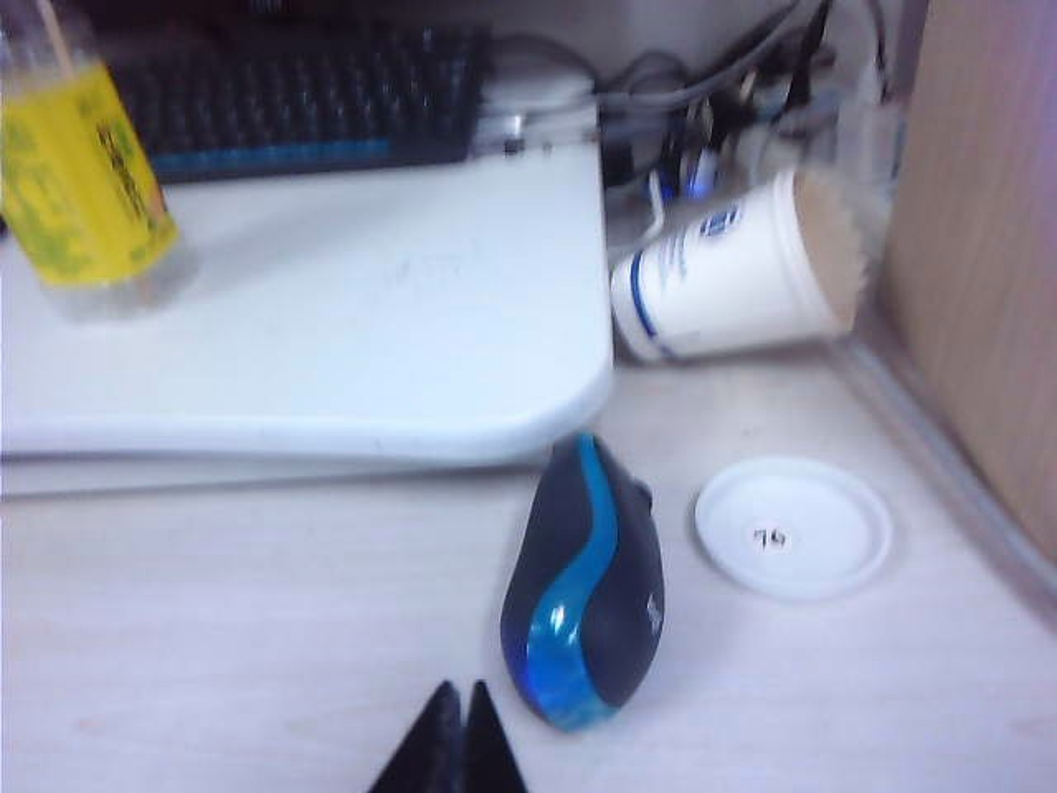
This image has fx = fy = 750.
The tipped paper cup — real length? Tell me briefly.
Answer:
About 4.4 inches.
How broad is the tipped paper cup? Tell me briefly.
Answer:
I'd put it at 2.7 inches.
